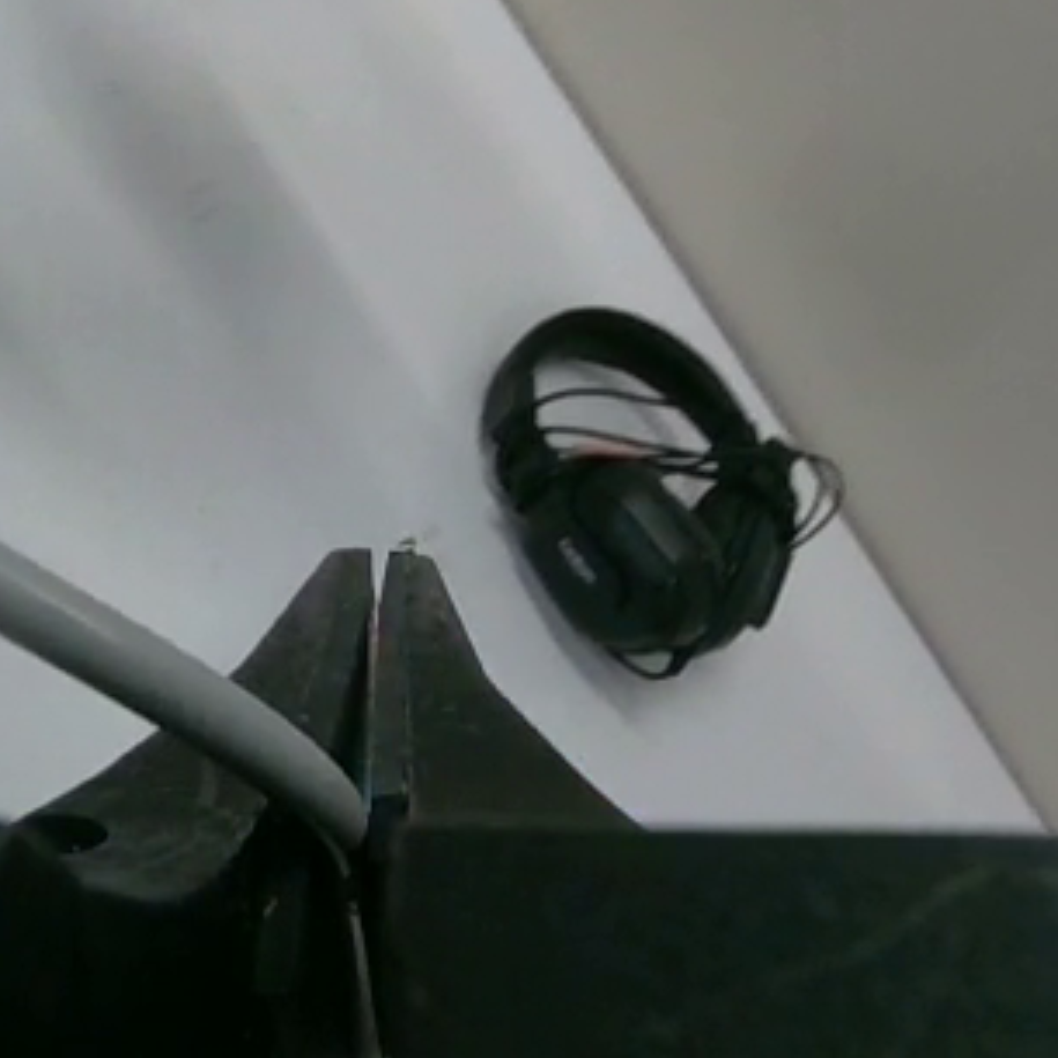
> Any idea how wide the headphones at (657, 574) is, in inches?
6.6 in
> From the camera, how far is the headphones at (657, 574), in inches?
23.1 in
